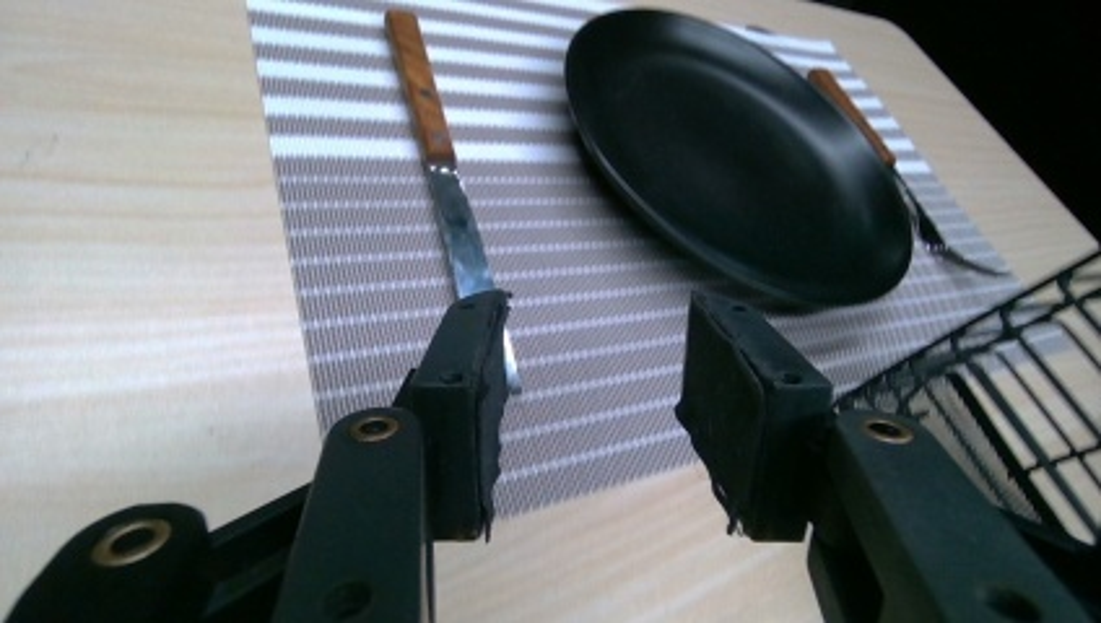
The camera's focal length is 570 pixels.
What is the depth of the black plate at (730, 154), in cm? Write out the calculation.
Actual span ≈ 20.4 cm
Opposite edges: (571, 44), (902, 273)
Span in the image = √((902 − 571)² + (273 − 44)²) = 402 px
Distance from the camera = focal length × actual span ÷ span in the image = 570 × 20.4 ÷ 402 = 28.9 cm
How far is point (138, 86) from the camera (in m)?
0.21
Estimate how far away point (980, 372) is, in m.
0.30
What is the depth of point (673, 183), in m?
0.29
